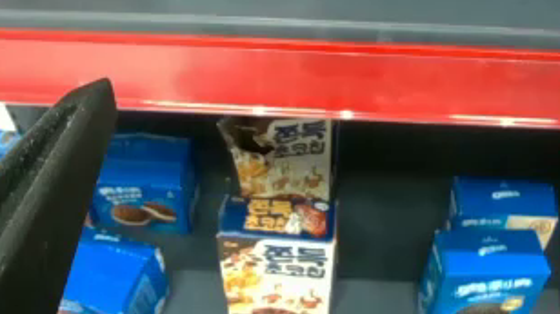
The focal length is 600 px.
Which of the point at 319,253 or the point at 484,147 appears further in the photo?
the point at 484,147

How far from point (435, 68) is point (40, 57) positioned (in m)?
0.194

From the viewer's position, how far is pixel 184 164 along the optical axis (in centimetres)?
61.8

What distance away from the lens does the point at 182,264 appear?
62.3 centimetres

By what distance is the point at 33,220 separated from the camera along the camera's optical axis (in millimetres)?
91

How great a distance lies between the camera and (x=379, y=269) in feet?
2.034

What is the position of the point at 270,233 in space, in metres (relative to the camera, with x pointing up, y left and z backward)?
(-0.061, 0.008, -0.482)

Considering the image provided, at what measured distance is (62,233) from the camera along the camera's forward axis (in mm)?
102

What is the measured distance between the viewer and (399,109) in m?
0.298

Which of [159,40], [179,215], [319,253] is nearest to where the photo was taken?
[159,40]

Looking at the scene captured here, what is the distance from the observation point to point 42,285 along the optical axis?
9.5 cm

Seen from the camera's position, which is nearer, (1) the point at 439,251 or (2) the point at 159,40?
(2) the point at 159,40

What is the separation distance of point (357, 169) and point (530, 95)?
0.412 meters

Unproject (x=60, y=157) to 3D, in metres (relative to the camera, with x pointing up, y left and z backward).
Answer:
(0.000, 0.038, -0.103)

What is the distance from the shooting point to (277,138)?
0.584 metres

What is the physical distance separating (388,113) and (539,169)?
0.469 meters

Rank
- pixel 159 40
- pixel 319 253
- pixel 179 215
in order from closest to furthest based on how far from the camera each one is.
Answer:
pixel 159 40, pixel 319 253, pixel 179 215

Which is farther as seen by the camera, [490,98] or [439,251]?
[439,251]

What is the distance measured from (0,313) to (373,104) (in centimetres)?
23.6

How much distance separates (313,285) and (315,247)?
0.055 metres

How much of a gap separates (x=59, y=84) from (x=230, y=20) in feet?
0.309

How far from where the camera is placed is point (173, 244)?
2.089 feet

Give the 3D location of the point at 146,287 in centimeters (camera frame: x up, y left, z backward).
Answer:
(-12.0, 12.3, -55.0)
